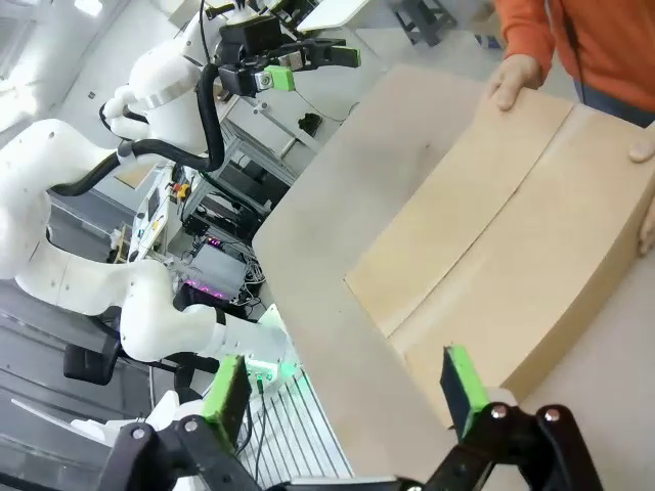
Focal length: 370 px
Question: What's the 3D distance the box at (501, 266) to point (425, 404)? In millimeters, please. Answer in a sentence.
Answer: The direct distance between the box at (501, 266) and point (425, 404) works out to 206 mm.

Question: From where this photo was taken, how far away is the box at (501, 266)? In millimeters, please. Answer in a sentence.
Answer: From the lens, the box at (501, 266) is about 326 mm away.

Question: Say how far point (403, 102) is from point (200, 215). In millimeters, please. Tell me briefly.
Answer: The distance from point (403, 102) to point (200, 215) is 1579 mm.

Question: Is point (624, 251) at a shallower depth than point (413, 422)?
Answer: yes

Question: What's the camera depth reading for point (200, 215)? In millimeters, please. Tell me briefly.
Answer: The distance from the camera to point (200, 215) is 2028 mm.

Question: I want to know how far point (631, 210) is from the camera. In millimeters, please. Answer in a sentence.
Answer: From the viewpoint of this photo, point (631, 210) is 243 mm away.

Question: What's the camera depth reading for point (403, 102)? In millimeters, please. Answer in a sentence.
Answer: From the look of it, point (403, 102) is 730 mm from the camera.

Question: If you stretched a string from point (624, 251) straight to point (595, 128), how long would it be? In millimeters, please. Answer in a sentence.
Answer: The actual distance between point (624, 251) and point (595, 128) is close to 129 mm.

